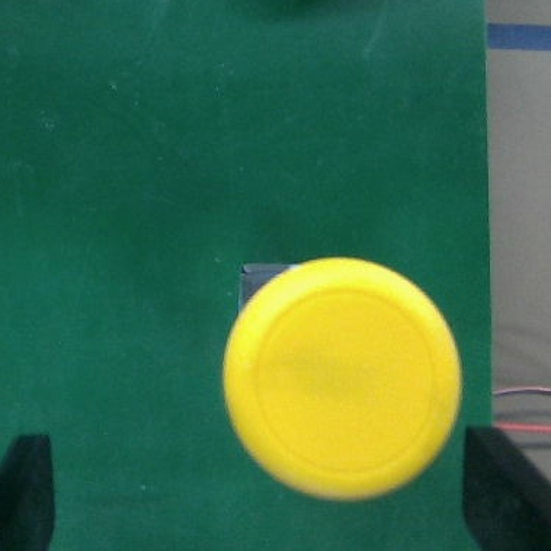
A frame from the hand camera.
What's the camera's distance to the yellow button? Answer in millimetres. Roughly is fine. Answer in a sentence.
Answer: In this image, the depth of the yellow button is roughly 135 mm.
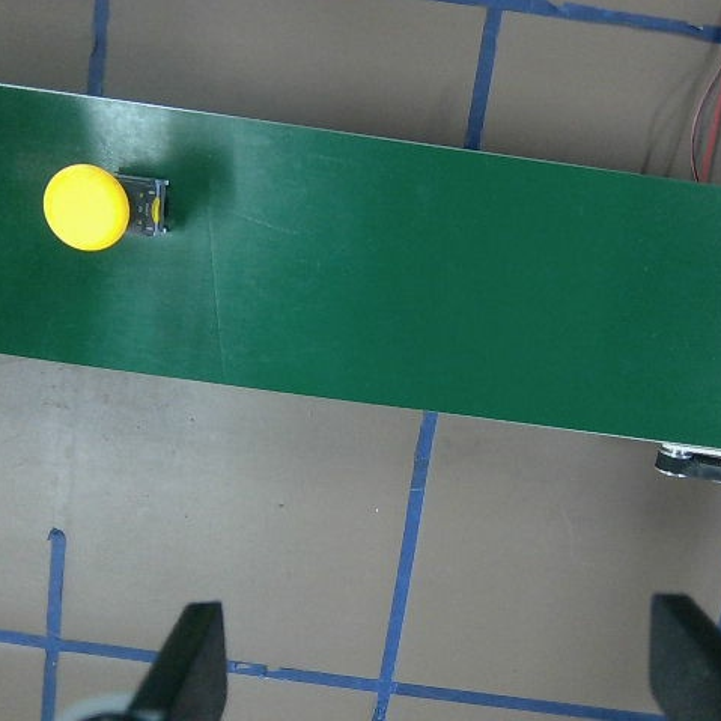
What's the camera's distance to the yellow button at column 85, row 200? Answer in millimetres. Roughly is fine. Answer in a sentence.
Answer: In this image, the depth of the yellow button at column 85, row 200 is roughly 343 mm.
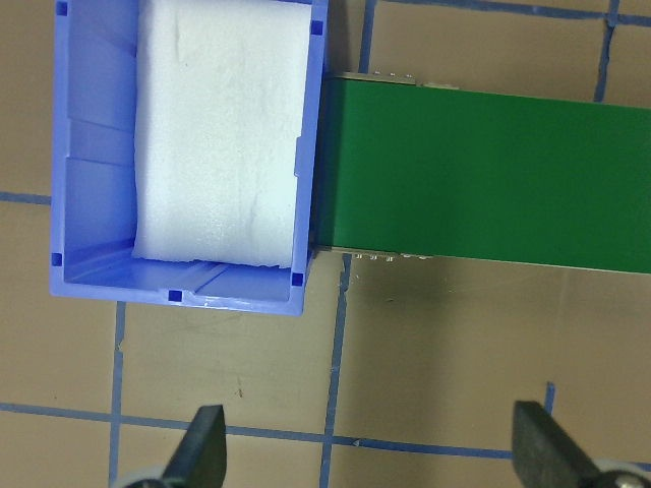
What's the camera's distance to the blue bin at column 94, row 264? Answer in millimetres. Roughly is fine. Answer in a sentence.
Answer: In this image, the depth of the blue bin is roughly 411 mm.
